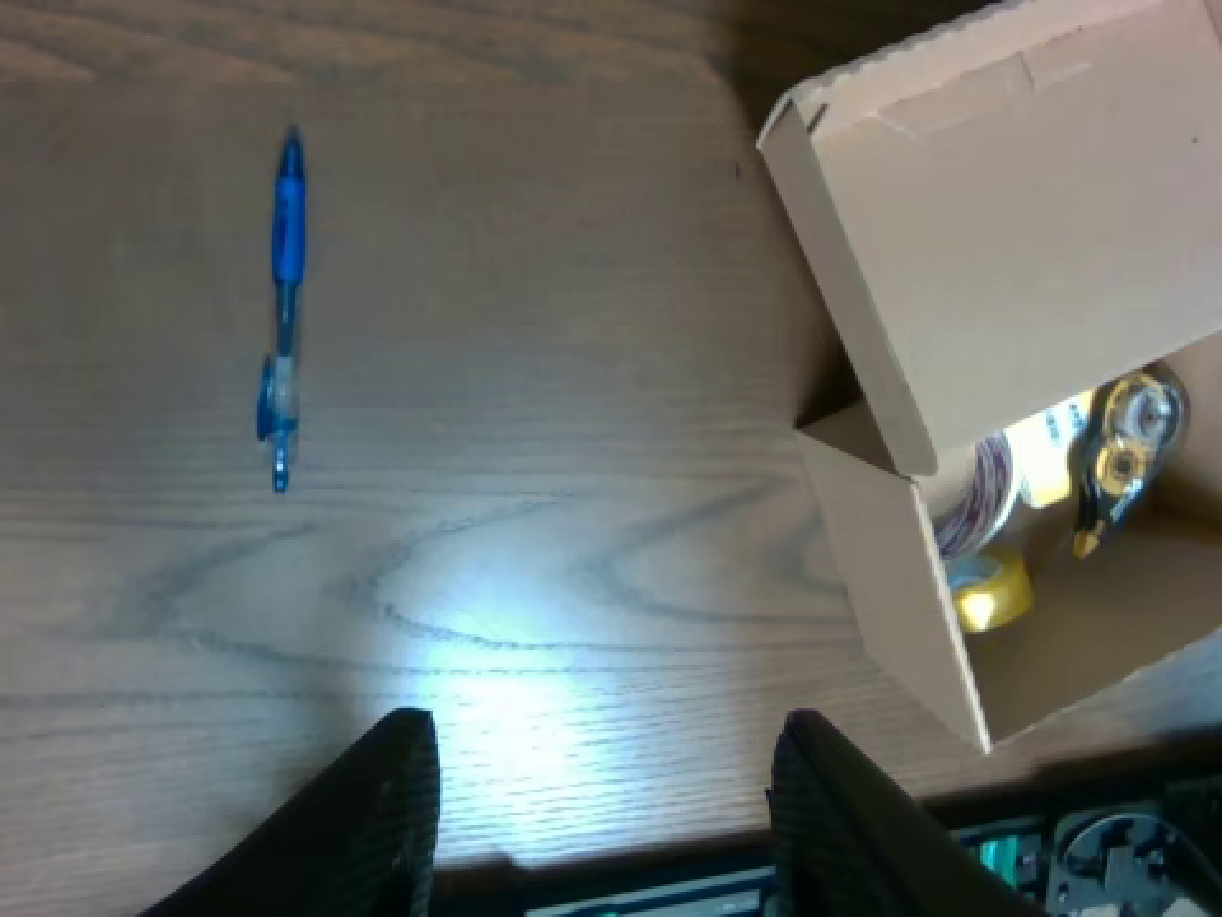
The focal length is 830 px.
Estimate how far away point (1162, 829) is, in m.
0.479
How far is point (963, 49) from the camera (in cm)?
28.7
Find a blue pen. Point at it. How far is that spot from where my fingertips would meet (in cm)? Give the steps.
Where the fingertips would meet: at (589, 753), depth ~ 9.5 cm
Blue pen: at (278, 383), depth ~ 34.3 cm
Forward = object depth - fingertip depth = 34.3 - 9.5 = 24.8 cm
Right of the fingertips ~ -13.2 cm
Down from the fingertips ~ -6.6 cm
Straight-line distance = sqrt(forward**2 + right**2 + down**2) = sqrt(24.8**2 + (-13.2)**2 + (-6.6)**2) = 28.9 cm
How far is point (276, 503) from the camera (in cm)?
35.8
